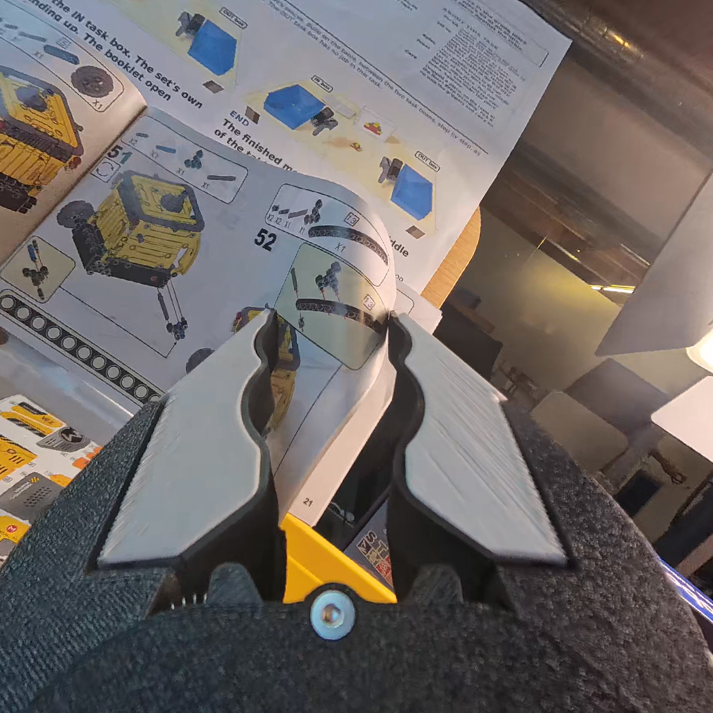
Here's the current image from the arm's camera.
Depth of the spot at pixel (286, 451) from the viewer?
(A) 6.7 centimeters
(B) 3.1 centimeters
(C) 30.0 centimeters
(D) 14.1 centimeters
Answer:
D
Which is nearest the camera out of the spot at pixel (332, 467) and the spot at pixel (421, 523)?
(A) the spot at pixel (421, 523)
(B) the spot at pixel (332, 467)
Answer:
A
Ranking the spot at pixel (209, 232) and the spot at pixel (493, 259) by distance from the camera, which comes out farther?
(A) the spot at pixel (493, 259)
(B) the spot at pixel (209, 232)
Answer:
A
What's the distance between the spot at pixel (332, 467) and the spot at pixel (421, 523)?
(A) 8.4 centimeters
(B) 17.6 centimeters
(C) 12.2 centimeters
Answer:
C
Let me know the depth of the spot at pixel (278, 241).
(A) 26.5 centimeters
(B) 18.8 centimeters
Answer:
B
